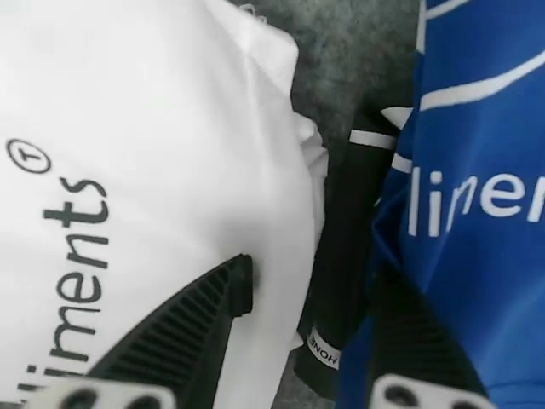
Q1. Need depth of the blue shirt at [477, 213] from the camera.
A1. 11.7 centimetres

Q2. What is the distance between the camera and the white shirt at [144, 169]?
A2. 13.0 centimetres

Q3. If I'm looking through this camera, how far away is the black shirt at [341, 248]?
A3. 15.4 centimetres

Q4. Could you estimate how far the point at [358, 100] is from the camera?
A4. 15.2 centimetres

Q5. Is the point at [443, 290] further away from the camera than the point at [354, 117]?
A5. nope

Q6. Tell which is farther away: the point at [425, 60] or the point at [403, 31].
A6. the point at [403, 31]

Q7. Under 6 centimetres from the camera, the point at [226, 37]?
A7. nope

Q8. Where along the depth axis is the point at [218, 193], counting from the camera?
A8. 13.2 centimetres

